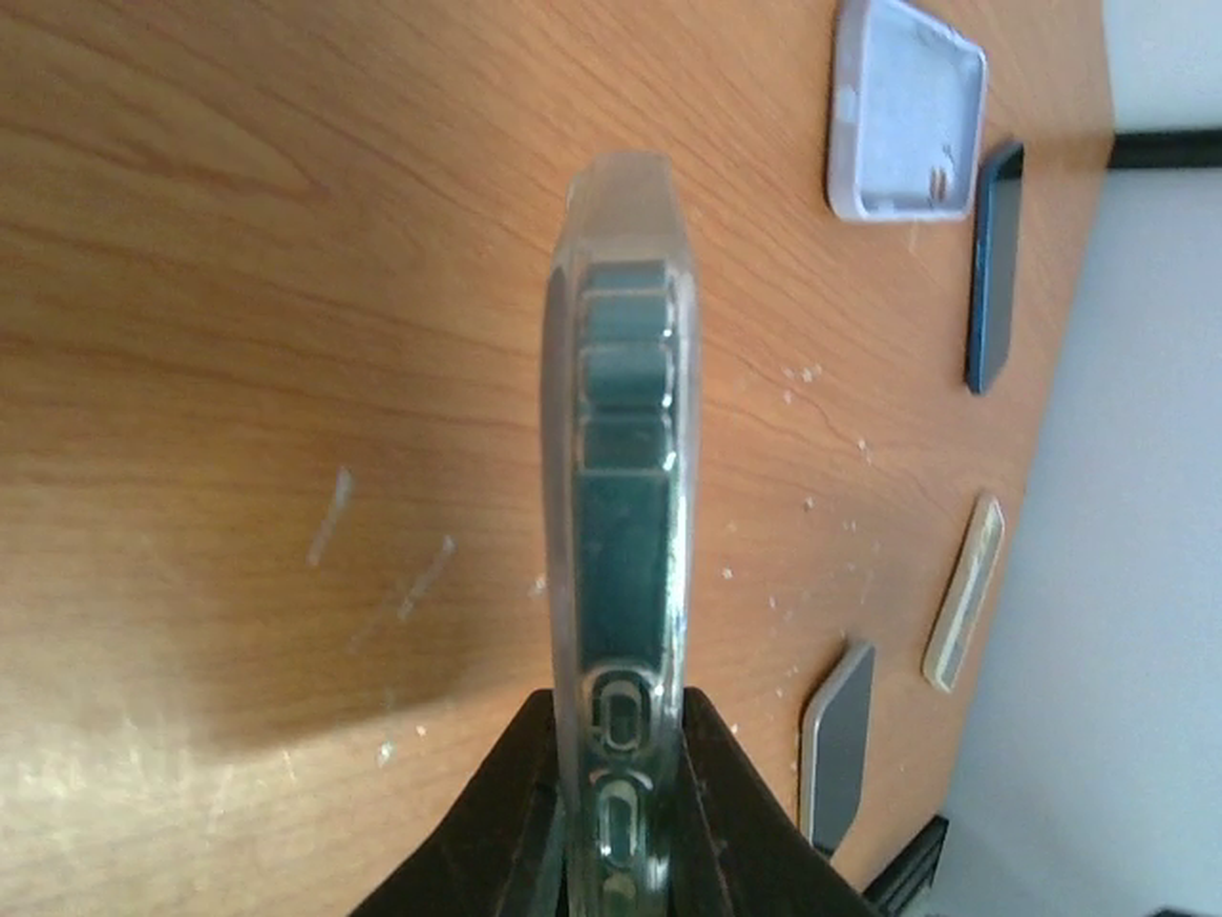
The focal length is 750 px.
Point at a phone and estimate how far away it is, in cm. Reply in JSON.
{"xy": [999, 199], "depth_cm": 43.0}
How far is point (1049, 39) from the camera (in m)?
0.473
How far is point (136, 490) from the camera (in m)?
0.116
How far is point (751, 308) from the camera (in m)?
0.251
